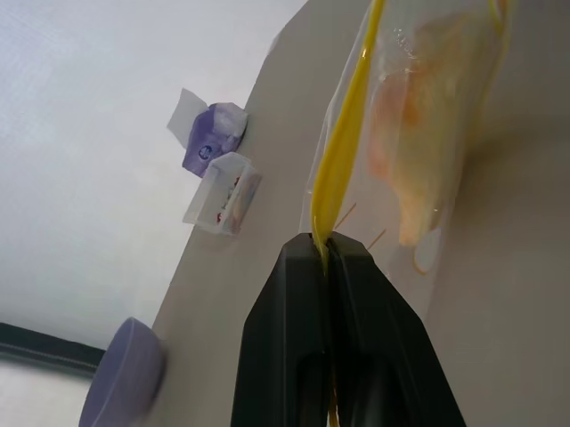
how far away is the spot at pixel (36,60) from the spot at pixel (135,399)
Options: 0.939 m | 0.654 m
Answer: 0.654 m
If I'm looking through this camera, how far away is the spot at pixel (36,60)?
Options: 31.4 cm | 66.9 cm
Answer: 66.9 cm
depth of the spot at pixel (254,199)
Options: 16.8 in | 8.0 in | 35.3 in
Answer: 16.8 in
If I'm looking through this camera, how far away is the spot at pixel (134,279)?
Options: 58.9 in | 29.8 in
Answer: 29.8 in
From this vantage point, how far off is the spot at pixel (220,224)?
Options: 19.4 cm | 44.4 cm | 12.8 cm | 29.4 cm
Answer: 44.4 cm
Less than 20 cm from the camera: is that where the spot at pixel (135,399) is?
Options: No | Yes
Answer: No
